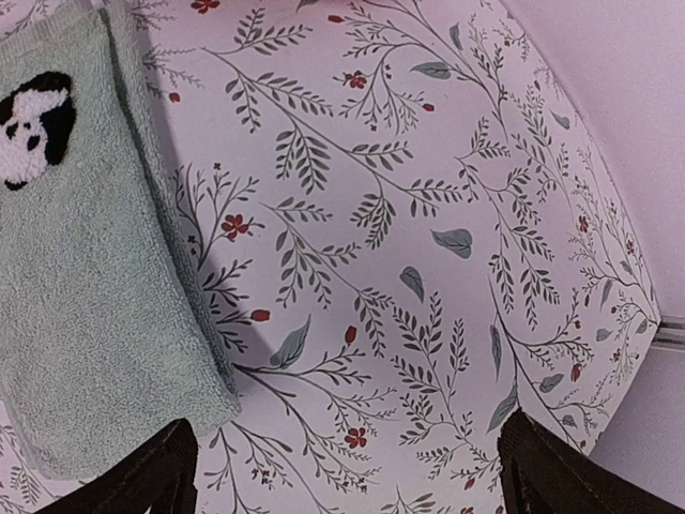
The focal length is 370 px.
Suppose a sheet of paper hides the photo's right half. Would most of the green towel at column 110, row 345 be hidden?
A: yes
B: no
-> B
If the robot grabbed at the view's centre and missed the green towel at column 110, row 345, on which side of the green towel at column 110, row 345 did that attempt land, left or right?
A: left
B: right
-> B
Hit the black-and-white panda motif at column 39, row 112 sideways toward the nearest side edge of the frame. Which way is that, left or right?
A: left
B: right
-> A
